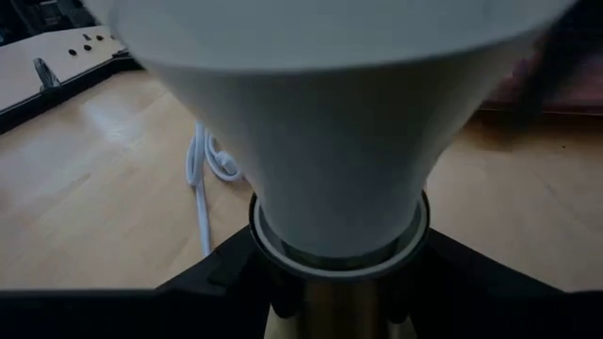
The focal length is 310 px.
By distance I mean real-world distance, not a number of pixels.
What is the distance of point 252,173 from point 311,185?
0.01 meters

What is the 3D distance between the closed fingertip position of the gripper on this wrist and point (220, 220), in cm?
9.5

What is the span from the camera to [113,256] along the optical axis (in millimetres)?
174

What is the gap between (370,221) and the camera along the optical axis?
61mm

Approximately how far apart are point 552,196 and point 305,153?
0.563ft

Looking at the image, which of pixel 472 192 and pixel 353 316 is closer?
pixel 353 316

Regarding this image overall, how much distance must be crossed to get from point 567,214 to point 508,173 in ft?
0.12

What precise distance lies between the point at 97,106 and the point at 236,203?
1.010ft

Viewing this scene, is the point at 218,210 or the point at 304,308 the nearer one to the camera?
the point at 304,308

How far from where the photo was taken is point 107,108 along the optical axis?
371mm

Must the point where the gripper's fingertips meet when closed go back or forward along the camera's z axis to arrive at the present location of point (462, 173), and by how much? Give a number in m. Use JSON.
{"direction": "forward", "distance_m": 0.073}

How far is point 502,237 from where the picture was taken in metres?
0.14

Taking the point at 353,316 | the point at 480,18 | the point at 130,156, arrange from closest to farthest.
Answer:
the point at 480,18 < the point at 353,316 < the point at 130,156

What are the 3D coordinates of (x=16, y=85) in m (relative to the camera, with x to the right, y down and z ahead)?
(-0.473, -0.144, 0.498)

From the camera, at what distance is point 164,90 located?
38.8 centimetres

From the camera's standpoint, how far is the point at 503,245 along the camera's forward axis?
0.14 metres

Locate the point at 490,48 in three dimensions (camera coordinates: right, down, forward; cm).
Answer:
(2.3, -1.5, 3.7)

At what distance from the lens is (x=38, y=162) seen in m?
0.29

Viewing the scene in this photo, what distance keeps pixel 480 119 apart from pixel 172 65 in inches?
9.43

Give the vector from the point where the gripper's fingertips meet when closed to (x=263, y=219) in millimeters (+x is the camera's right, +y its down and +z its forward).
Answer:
(-20, -7, -31)

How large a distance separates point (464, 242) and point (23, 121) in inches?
19.64

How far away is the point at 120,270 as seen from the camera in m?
0.17

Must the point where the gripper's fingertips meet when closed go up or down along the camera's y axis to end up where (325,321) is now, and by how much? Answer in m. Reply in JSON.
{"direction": "down", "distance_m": 0.021}

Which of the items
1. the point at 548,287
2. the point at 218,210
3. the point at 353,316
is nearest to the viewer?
the point at 548,287

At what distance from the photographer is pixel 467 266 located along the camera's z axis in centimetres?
6.6

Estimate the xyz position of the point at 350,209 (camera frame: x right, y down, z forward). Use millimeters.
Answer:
(9, 7, 57)

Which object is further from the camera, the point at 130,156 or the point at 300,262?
the point at 130,156
